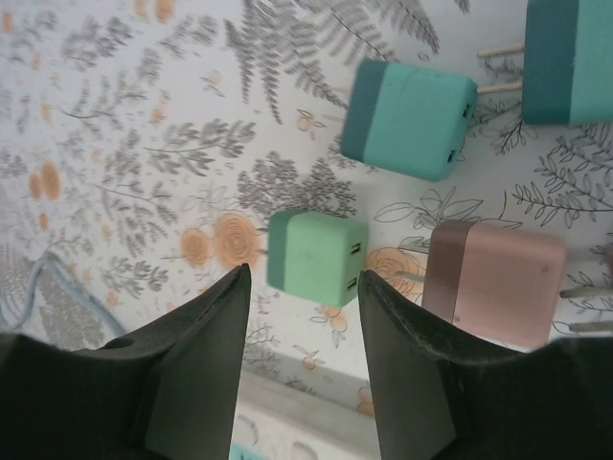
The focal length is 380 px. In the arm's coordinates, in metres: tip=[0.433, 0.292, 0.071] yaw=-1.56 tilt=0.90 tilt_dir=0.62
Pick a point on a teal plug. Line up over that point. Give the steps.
Teal plug: at (316, 248)
Going straight down, the gripper lands at: (342, 261)
Gap right in the picture ≈ -0.013 m
Gap up in the picture ≈ 0.004 m
Picture right, in the arm's axes = (cos(yaw), sin(yaw)) = (cos(-1.56), sin(-1.56)) = (0.011, -1.000)
Picture up, in the arm's axes = (-sin(yaw), cos(yaw)) = (1.000, 0.011)
Move = gap right · picture right + gap up · picture up = -0.013 · (0.011, -1.000) + 0.004 · (1.000, 0.011) = (0.004, 0.013) m
Goal = tip + move = (0.433, 0.292) + (0.004, 0.013) = (0.437, 0.305) m
Length of the move = √(0.004² + 0.013²) = 0.014 m
Lined up already (within 0.02 m)? 0.014 < 0.02, so yes
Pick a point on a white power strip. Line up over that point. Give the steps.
White power strip: at (282, 424)
Going straight down, the gripper lands at: (342, 261)
Gap right in the picture ≈ -0.034 m
Gap up in the picture ≈ -0.098 m
Picture right, in the arm's axes = (cos(yaw), sin(yaw)) = (cos(-1.56), sin(-1.56)) = (0.011, -1.000)
Picture up, in the arm's axes = (-sin(yaw), cos(yaw)) = (1.000, 0.011)
Move = gap right · picture right + gap up · picture up = -0.034 · (0.011, -1.000) + (-0.098) · (1.000, 0.011) = (-0.098, 0.033) m
Goal = tip + move = (0.433, 0.292) + (-0.098, 0.033) = (0.335, 0.325) m
Length of the move = √((-0.098)² + 0.033²) = 0.103 m
Lined up already (within 0.02 m)? 0.103 ≥ 0.02, so no
